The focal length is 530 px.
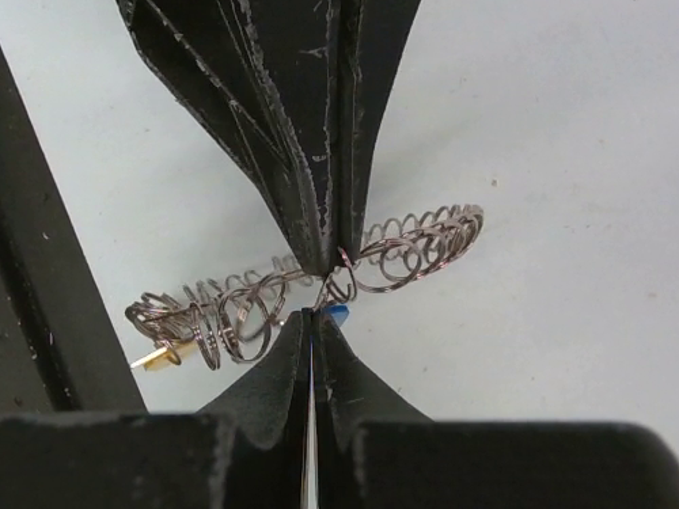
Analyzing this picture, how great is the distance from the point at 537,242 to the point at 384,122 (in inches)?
4.89

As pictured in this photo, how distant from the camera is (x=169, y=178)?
0.995ft

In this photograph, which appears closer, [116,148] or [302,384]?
[302,384]

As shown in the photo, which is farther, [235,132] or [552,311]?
[552,311]

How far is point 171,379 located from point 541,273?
23.6 centimetres

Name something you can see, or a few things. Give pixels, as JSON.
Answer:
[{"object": "brass-coloured key", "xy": [162, 360]}]

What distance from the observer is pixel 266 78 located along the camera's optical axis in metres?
0.097

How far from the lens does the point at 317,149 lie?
114 millimetres

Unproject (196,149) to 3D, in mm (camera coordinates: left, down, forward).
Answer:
(84, -61, 309)

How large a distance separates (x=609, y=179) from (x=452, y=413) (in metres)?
0.190

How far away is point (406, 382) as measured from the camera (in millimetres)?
317

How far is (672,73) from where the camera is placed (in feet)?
1.271

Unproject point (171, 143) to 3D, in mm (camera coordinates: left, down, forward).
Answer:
(98, -65, 306)

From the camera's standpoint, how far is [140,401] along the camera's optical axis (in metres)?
0.289

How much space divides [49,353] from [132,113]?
144mm

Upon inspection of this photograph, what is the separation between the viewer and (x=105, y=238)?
0.959 feet

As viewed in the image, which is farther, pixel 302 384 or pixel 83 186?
pixel 83 186

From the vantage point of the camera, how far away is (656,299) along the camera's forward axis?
0.360 metres
